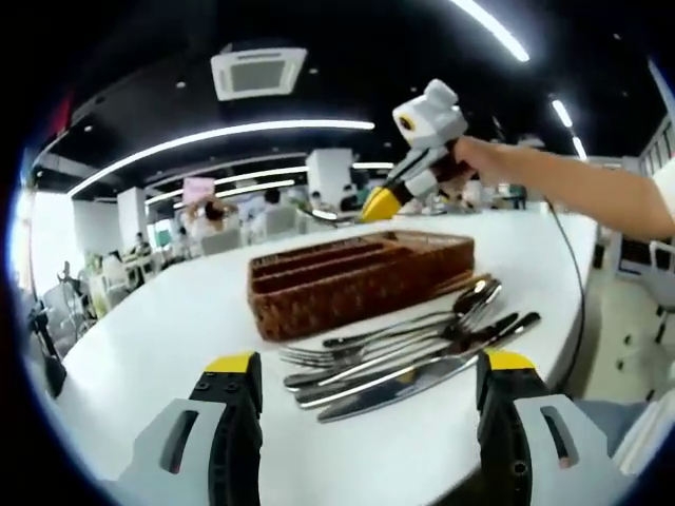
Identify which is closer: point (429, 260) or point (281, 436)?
point (281, 436)

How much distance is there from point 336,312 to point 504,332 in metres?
0.170

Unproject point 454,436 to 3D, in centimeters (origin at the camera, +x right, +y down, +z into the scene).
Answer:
(5.1, 9.4, 8.3)

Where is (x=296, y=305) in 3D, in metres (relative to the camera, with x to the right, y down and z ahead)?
(-0.062, 0.045, 0.215)

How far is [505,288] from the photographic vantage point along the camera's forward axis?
245 millimetres

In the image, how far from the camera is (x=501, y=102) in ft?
7.889

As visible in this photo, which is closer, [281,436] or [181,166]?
[281,436]

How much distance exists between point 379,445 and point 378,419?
2.0cm

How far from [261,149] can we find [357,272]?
4.746 metres

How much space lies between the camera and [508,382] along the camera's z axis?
0.223ft

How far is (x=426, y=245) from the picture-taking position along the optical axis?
45.2 centimetres

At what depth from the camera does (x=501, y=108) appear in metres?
2.574

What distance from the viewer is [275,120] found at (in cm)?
292.2

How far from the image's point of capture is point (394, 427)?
3.95 inches

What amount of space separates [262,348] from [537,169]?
0.389 m

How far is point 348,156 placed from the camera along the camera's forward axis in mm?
4205

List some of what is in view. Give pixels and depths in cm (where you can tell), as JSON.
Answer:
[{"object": "brown wicker tray", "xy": [359, 276], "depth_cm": 24.2}, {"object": "white tabletop", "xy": [148, 327]}]

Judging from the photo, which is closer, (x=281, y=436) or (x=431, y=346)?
(x=281, y=436)
